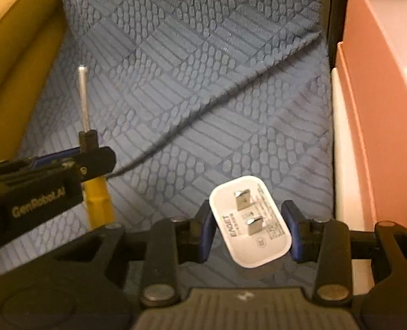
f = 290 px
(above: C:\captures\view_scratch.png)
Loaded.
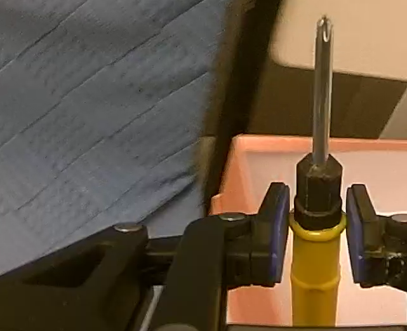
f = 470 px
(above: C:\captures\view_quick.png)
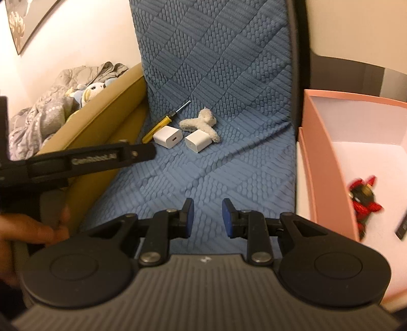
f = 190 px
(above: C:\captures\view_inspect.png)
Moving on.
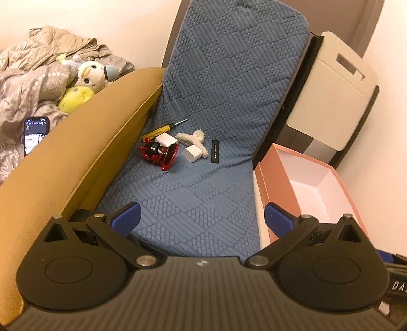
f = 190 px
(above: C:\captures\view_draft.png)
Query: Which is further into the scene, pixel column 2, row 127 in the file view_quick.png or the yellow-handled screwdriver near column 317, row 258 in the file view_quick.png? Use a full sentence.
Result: Of pixel column 2, row 127 in the file view_quick.png and the yellow-handled screwdriver near column 317, row 258 in the file view_quick.png, the more distant from the viewpoint is pixel column 2, row 127 in the file view_quick.png.
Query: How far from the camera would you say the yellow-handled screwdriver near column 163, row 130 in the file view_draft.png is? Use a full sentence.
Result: From where the picture was taken, the yellow-handled screwdriver near column 163, row 130 in the file view_draft.png is about 59.5 centimetres away.
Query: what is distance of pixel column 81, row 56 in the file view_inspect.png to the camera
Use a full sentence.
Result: Pixel column 81, row 56 in the file view_inspect.png appears at a camera distance of 84.7 centimetres.
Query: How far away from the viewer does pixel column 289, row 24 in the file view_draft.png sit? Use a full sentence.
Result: The depth at pixel column 289, row 24 in the file view_draft.png is 40.8 centimetres.
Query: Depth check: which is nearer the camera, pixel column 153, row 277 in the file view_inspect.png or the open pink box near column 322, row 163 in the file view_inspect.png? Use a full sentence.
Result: Between pixel column 153, row 277 in the file view_inspect.png and the open pink box near column 322, row 163 in the file view_inspect.png, the one closer to the camera is pixel column 153, row 277 in the file view_inspect.png.
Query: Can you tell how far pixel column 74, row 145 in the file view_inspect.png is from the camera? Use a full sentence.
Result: Pixel column 74, row 145 in the file view_inspect.png sits 27.8 centimetres from the camera.
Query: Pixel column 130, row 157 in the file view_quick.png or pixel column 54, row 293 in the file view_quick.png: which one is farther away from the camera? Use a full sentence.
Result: Measured from the camera, the farther of pixel column 130, row 157 in the file view_quick.png and pixel column 54, row 293 in the file view_quick.png is pixel column 130, row 157 in the file view_quick.png.
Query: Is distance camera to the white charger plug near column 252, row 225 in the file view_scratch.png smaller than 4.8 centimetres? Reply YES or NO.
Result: NO
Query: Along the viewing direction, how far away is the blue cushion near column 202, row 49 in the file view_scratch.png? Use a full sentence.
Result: Along the camera's viewing axis, the blue cushion near column 202, row 49 in the file view_scratch.png is 34.4 centimetres out.
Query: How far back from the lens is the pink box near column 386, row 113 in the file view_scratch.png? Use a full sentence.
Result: Seen from the camera, the pink box near column 386, row 113 in the file view_scratch.png lies at a depth of 16.4 centimetres.
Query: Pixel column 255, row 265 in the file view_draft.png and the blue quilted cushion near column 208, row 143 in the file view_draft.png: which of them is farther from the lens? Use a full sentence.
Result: Of pixel column 255, row 265 in the file view_draft.png and the blue quilted cushion near column 208, row 143 in the file view_draft.png, the one farther from the camera is the blue quilted cushion near column 208, row 143 in the file view_draft.png.
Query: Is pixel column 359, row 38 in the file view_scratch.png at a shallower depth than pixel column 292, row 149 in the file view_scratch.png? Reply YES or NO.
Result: YES
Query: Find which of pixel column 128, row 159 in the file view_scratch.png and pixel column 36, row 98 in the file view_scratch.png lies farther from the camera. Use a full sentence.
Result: As for pixel column 128, row 159 in the file view_scratch.png and pixel column 36, row 98 in the file view_scratch.png, the farther away is pixel column 36, row 98 in the file view_scratch.png.
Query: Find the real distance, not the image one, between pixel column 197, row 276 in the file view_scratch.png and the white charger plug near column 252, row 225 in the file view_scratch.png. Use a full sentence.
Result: In the real scene, pixel column 197, row 276 in the file view_scratch.png and the white charger plug near column 252, row 225 in the file view_scratch.png are separated by 12.5 centimetres, point to point.
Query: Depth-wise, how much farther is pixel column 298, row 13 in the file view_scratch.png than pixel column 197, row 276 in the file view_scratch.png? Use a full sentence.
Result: The depth of pixel column 298, row 13 in the file view_scratch.png exceeds that of pixel column 197, row 276 in the file view_scratch.png by 7.3 centimetres.
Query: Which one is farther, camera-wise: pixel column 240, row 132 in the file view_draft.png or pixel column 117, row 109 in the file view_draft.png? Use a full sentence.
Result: Ranking pixel column 240, row 132 in the file view_draft.png and pixel column 117, row 109 in the file view_draft.png by depth, the farther comes out as pixel column 240, row 132 in the file view_draft.png.
